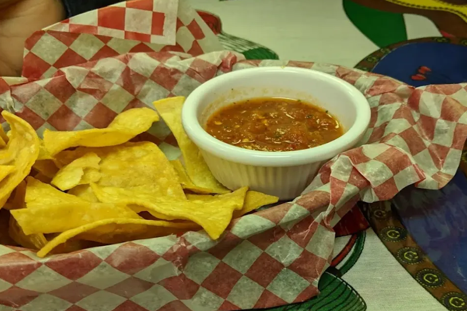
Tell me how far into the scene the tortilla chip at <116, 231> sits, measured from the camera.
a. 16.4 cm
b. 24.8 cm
b
